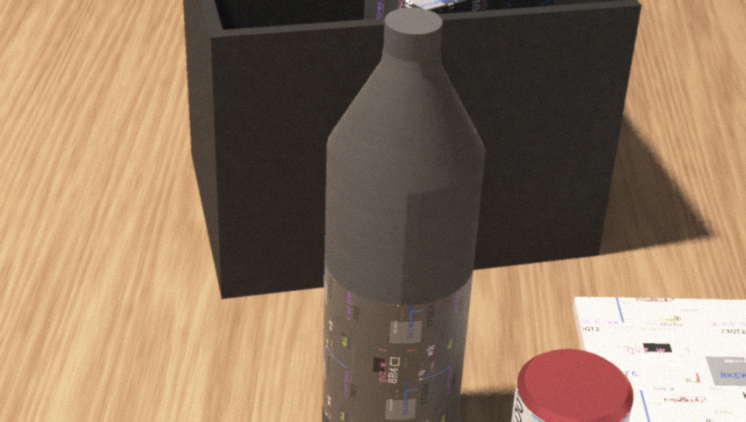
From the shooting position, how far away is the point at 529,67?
91.7cm

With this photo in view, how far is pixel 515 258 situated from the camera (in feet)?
3.34

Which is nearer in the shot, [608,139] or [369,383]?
[369,383]

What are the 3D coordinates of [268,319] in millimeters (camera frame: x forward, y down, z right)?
(959, 80, -77)

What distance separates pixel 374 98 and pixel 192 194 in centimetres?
42.3

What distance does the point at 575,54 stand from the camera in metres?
0.92

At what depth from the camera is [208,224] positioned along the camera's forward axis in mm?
1021

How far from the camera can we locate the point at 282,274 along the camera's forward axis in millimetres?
976

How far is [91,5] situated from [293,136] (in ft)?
1.75

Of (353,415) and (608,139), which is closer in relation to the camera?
(353,415)

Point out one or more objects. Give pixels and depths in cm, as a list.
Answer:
- bottle [400, 236]: 70.8 cm

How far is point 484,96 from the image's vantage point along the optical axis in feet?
3.03

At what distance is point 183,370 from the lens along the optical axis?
35.89 inches

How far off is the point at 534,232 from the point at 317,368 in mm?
209

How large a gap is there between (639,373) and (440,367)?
199 millimetres

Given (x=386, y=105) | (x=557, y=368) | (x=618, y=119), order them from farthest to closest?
(x=618, y=119), (x=557, y=368), (x=386, y=105)

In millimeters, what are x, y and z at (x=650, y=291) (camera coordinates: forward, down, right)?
(1002, 62, 213)

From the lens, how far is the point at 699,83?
4.157 ft
